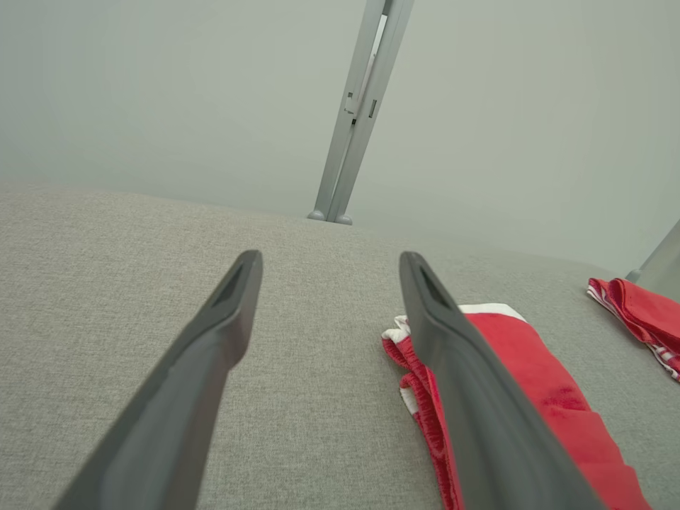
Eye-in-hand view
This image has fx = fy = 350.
Input: Which one's further back, the spot at pixel column 541, row 134 or the spot at pixel column 127, row 108?
Output: the spot at pixel column 541, row 134
Input: For this image, determine the depth of the spot at pixel column 3, row 135. In centimeters, please. A rough figure will do. Don't use digits.
Output: fifty-nine centimetres
Input: Roughly how much farther back than the spot at pixel column 242, row 302 is the spot at pixel column 666, row 185? In centimeters, please. A rough figure will do. Don't use digits.
Output: eighty-four centimetres
Input: Out of the spot at pixel column 366, row 69 and the spot at pixel column 406, row 487, which is closer in?
Output: the spot at pixel column 406, row 487
Input: From the spot at pixel column 3, row 135, how far is the spot at pixel column 666, row 185? In centimeters, please. A rough figure will do. Don't use digits.
Output: one hundred fifty-five centimetres
Input: I want to know how far the spot at pixel column 406, row 487 is from the spot at pixel column 541, row 134. In centimeters, please. A rough figure will do. Don't use digits.
Output: eighty-one centimetres
Input: Distance between the spot at pixel column 127, row 108 and the spot at pixel column 242, row 302 please
In centimeters, please. A rough figure will do. Don't use digits.
Output: seventy centimetres
